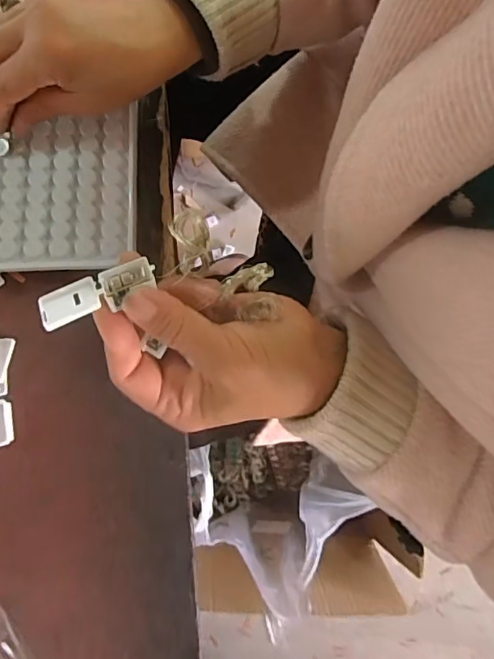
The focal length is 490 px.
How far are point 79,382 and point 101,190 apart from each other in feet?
0.427

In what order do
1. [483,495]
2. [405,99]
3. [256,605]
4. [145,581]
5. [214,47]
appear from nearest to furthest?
1. [405,99]
2. [214,47]
3. [483,495]
4. [145,581]
5. [256,605]

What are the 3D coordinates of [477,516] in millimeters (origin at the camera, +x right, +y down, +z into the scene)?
(123, 89, 318)

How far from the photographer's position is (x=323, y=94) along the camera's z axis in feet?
1.281

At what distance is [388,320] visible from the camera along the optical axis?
29.9 cm

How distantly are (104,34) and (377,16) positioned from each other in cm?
14.5

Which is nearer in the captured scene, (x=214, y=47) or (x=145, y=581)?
(x=214, y=47)

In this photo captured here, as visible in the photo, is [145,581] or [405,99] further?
[145,581]

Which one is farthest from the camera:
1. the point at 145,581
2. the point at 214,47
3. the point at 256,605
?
the point at 256,605

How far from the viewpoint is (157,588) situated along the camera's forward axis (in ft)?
1.147

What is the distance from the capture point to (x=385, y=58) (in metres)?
0.223

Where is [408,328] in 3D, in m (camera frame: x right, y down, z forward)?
(0.085, -0.008, 0.279)

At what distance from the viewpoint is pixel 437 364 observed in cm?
26.6

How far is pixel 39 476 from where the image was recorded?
0.342 m

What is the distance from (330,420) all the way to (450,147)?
0.496 feet

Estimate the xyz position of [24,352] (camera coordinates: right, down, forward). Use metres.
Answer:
(-0.146, 0.007, 0.334)

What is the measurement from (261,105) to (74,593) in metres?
0.374

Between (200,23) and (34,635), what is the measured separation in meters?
0.366

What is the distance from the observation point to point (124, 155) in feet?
1.007

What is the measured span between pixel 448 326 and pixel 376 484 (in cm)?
10.6

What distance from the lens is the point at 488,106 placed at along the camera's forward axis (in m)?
0.174

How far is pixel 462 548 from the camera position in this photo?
1.080ft
